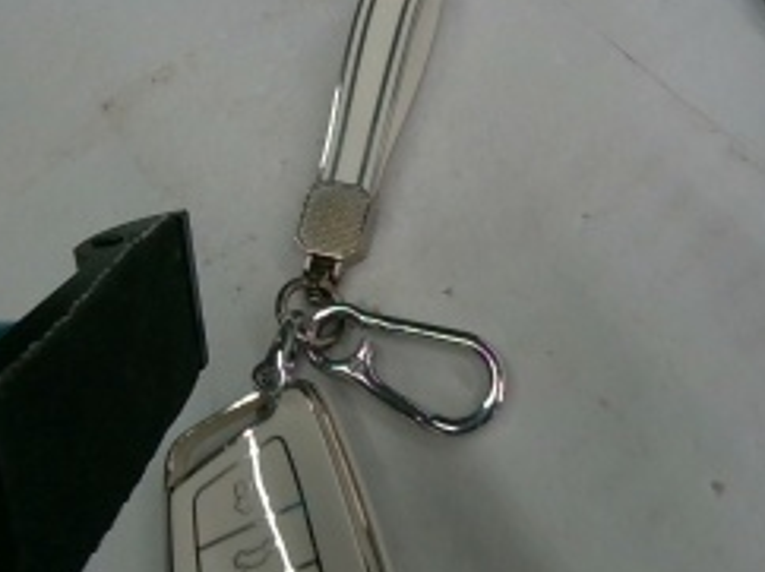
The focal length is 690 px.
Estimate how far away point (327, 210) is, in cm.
16.0
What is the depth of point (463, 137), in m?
0.178
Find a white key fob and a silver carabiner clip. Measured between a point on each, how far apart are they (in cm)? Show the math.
White key fob: at (273, 532), depth ≈ 12.4 cm
Silver carabiner clip: at (352, 368), depth ≈ 14.7 cm
Difference in the image plane ≈ 2.7 cm
Depth difference = 14.7 - 12.4 = 2.3 cm
Straight-line distance = sqrt(difference in the image plane^2 + depth difference^2) = sqrt(2.7^2 + 2.3^2) = 3.5 cm
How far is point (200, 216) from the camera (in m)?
0.172
